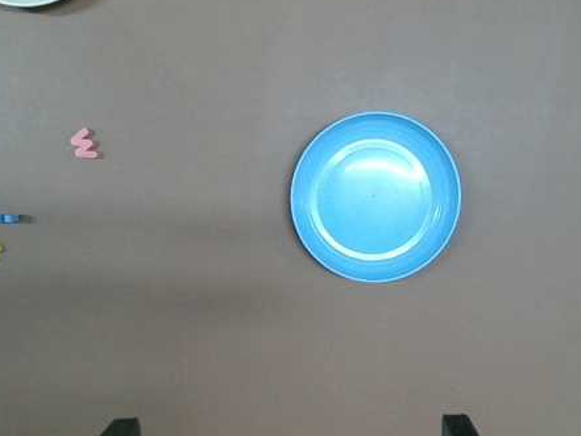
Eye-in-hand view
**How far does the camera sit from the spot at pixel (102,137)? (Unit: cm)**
61.5

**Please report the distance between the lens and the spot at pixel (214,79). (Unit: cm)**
60.2

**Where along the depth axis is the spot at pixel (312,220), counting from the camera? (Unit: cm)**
60.2

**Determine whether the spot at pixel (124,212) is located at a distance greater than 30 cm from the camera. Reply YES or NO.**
YES

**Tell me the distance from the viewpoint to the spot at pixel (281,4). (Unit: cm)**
59.0

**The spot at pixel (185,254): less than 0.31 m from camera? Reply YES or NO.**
NO

